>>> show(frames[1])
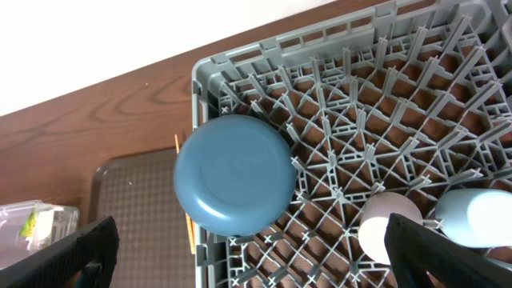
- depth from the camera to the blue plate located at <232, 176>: 37.9 cm
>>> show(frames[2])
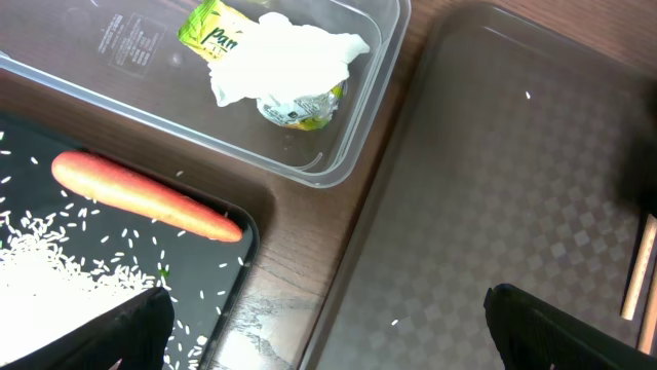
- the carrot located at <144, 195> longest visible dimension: 13.8 cm
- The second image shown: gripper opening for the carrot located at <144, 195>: 2.6 cm
